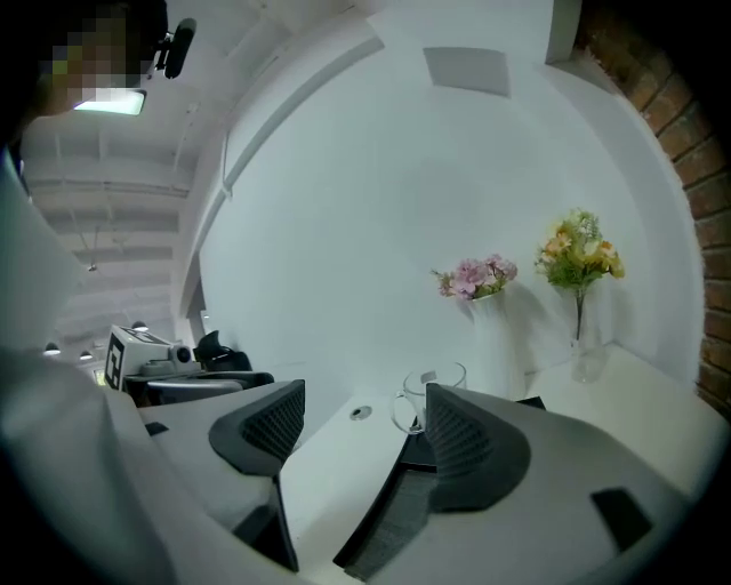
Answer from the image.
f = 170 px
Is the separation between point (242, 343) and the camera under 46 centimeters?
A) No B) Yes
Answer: A
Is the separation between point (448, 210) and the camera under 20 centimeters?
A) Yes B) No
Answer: B
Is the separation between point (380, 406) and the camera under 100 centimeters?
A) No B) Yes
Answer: B
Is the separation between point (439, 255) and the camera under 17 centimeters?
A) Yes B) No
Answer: B
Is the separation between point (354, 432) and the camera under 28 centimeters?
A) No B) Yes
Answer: A
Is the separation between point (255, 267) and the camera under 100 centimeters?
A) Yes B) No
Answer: A
